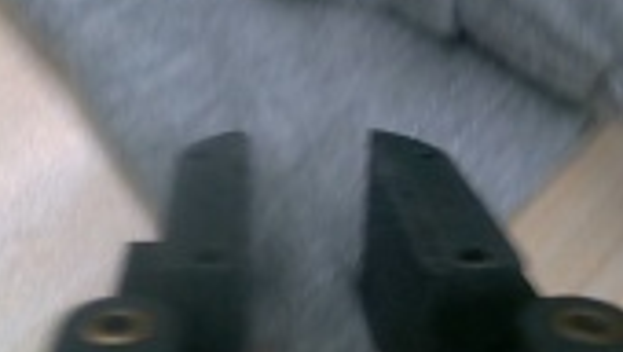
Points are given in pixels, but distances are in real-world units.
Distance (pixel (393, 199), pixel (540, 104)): 5 cm.
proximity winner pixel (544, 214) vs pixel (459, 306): Pixel (459, 306).
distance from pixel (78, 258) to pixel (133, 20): 4 cm.
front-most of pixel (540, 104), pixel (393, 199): Pixel (393, 199).
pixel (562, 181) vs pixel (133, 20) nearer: Pixel (133, 20).
